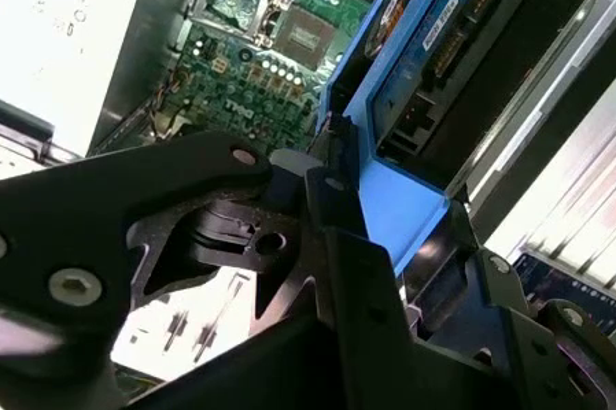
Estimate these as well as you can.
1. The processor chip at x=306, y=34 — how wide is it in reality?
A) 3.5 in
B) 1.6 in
B)
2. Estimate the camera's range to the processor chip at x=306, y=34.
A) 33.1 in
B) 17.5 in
B)
